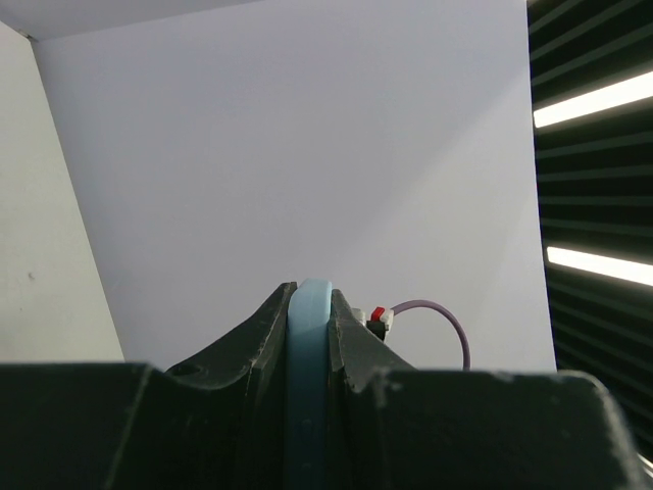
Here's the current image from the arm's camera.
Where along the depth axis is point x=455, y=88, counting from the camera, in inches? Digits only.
32.4

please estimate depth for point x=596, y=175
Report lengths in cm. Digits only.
221.1

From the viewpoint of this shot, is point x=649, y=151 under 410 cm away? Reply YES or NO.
YES

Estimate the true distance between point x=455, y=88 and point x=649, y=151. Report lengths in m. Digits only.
1.721

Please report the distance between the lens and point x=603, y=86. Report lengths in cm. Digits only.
201.8

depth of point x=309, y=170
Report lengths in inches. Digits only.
31.4

